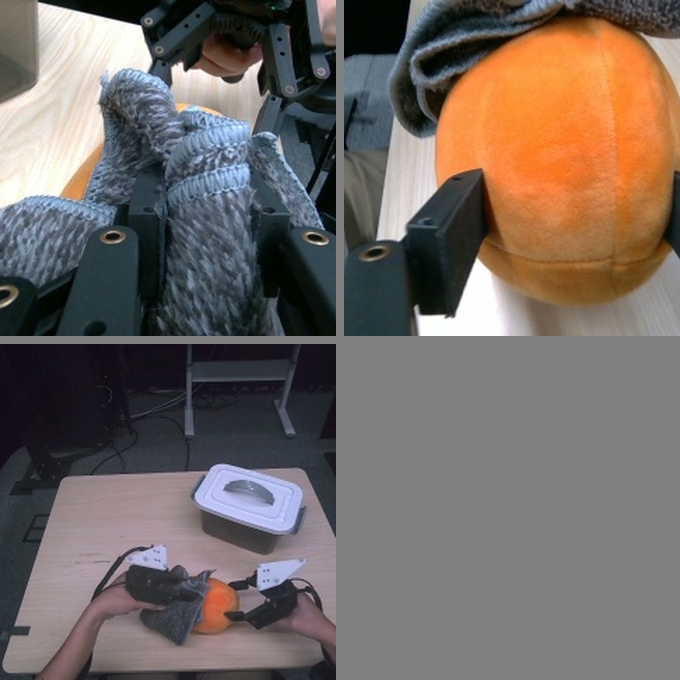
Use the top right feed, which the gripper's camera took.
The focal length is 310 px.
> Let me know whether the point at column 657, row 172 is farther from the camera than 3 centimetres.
Yes
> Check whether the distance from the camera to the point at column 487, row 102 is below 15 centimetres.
Yes
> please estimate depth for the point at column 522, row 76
About 8.9 centimetres
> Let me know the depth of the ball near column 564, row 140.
About 8.1 centimetres
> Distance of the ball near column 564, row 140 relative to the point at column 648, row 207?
About 3.0 centimetres
